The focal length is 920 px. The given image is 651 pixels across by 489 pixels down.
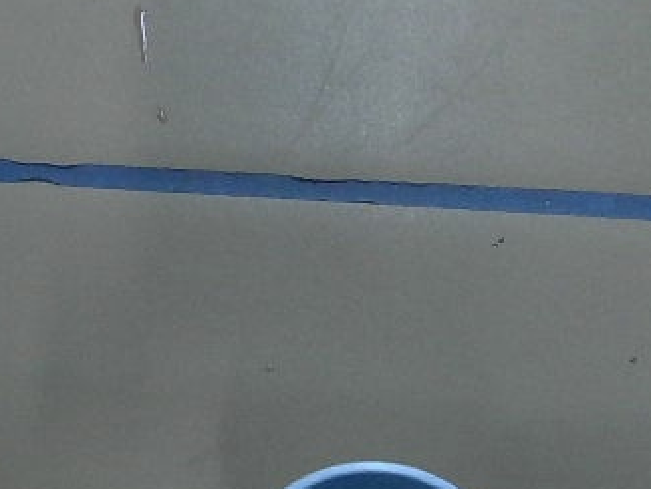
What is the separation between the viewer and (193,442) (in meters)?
0.34

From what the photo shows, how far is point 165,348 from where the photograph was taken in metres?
0.34

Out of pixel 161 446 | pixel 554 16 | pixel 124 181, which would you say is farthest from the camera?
pixel 554 16

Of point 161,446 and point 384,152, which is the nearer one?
point 161,446

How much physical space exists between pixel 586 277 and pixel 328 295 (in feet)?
0.32

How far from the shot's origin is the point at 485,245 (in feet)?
1.18

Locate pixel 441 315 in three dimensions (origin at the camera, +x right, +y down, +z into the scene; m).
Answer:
(0.044, 0.027, 0.353)

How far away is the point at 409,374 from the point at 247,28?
15.7 cm

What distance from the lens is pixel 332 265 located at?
357 millimetres

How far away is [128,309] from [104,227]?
35 mm

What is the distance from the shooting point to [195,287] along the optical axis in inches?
13.88

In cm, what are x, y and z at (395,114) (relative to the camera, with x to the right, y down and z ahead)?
(2.8, -5.2, 37.5)

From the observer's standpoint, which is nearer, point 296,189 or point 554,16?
point 296,189

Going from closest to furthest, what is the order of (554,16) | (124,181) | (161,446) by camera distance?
1. (161,446)
2. (124,181)
3. (554,16)

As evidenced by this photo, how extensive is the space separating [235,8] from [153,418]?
173mm

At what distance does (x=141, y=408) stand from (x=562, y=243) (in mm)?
172

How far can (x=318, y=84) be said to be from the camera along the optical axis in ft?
1.24

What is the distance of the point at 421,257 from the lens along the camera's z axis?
1.177 ft

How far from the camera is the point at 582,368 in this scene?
0.35 metres

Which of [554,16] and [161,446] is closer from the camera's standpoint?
[161,446]

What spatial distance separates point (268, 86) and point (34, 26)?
10.4 cm

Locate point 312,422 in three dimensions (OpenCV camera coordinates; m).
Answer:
(-0.005, 0.066, 0.340)

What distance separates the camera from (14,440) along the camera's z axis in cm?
33.4
